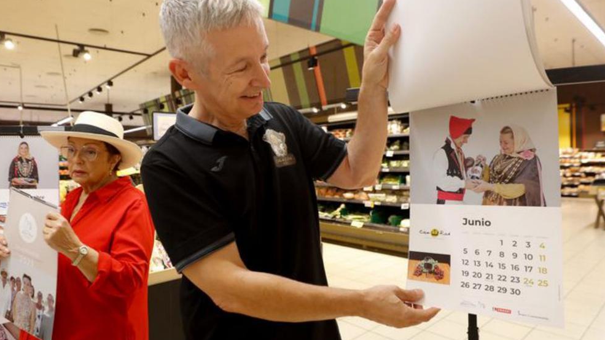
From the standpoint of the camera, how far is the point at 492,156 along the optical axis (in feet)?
3.30

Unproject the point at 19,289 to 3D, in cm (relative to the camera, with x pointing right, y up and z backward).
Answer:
(-113, -48, -164)

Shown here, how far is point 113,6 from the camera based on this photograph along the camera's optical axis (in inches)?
296

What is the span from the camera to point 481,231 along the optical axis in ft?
3.28

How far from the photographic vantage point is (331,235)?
26.9 feet

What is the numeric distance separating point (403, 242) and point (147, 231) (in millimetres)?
5507

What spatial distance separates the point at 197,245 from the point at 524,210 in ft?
2.44

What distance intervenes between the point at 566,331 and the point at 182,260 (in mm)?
4406

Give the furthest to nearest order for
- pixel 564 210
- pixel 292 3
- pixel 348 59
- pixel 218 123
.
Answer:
pixel 564 210 → pixel 348 59 → pixel 292 3 → pixel 218 123

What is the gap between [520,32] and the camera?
79 cm

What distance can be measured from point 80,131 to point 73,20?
24.9 ft

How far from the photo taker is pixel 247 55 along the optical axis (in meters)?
0.98

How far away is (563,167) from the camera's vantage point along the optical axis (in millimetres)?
16763

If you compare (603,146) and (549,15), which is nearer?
(549,15)

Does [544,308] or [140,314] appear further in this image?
[140,314]

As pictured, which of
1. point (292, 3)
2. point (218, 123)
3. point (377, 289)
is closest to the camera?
point (377, 289)

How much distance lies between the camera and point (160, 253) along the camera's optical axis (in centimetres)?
301

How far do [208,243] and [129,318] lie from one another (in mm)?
1121

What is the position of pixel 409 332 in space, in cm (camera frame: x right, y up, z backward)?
(105, -160, -413)

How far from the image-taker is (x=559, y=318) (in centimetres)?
91

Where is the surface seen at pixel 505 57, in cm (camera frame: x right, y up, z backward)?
(40, 22, -84)

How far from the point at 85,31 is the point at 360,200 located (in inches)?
269

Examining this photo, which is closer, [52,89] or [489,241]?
[489,241]
